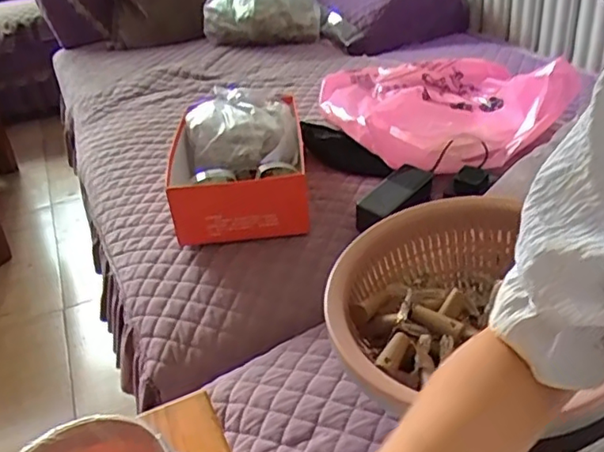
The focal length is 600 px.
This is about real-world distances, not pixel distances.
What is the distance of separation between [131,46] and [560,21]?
1.047m

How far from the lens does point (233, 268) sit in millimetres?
823

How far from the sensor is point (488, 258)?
0.668 meters

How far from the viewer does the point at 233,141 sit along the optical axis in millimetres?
930

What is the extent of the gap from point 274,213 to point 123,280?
0.831ft

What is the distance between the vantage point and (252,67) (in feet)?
4.559

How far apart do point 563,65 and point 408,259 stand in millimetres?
428

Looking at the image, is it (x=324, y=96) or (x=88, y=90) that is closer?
(x=324, y=96)

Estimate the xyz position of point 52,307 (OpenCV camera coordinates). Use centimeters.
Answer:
(-62.9, 20.7, 151.7)

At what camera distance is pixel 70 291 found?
1569 mm

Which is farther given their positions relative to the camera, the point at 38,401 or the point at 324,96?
the point at 38,401

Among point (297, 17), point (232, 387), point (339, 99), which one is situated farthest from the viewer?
point (297, 17)

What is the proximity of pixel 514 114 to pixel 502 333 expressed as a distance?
2.259ft

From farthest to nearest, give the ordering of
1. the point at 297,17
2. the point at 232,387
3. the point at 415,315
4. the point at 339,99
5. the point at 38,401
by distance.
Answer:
the point at 297,17, the point at 38,401, the point at 339,99, the point at 232,387, the point at 415,315

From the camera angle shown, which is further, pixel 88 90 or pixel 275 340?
pixel 88 90

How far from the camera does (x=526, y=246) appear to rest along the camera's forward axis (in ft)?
1.107

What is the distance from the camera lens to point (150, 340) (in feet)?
2.560

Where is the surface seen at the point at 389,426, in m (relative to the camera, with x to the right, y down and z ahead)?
(0.085, 0.197, 0.589)

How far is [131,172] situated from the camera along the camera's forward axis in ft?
3.607

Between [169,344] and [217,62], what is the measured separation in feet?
2.913

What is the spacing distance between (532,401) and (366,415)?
0.883ft

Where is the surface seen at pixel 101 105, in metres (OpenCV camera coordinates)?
(-0.457, -0.275, 1.370)

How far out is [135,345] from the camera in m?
0.801
